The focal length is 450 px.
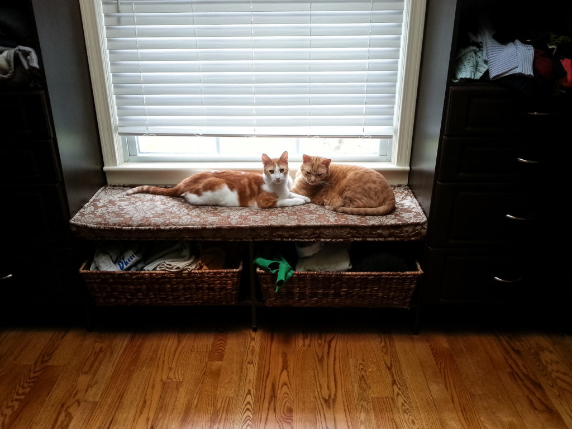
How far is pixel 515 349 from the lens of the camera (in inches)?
75.5

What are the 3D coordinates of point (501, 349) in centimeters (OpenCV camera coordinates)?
(92, 57, 192)

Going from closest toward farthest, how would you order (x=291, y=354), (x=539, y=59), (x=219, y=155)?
(x=539, y=59) < (x=291, y=354) < (x=219, y=155)

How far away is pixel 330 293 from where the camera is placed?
74.6 inches

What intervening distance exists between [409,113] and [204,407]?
1.49 m

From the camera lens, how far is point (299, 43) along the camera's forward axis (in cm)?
196

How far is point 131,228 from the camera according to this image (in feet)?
5.88

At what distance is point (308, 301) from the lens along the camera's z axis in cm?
192

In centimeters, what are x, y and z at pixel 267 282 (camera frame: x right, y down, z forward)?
(-7, 28, 186)

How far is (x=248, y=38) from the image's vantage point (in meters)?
1.97

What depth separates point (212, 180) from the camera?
1932mm

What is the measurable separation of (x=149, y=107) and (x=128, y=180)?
36cm

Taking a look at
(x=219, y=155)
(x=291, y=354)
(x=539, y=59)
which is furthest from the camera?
(x=219, y=155)

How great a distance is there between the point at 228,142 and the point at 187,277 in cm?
74

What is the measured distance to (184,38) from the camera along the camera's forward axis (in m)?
1.98

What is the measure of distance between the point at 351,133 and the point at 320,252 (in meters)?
0.61

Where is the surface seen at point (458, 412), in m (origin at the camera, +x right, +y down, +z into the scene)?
(0.62, 0.71, 1.63)

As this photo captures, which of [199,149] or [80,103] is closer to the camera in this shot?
[80,103]

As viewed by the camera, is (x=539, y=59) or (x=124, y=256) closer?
(x=539, y=59)

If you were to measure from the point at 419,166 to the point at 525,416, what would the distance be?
3.37 ft

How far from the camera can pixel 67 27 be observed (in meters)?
1.78

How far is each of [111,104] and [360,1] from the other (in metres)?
1.19
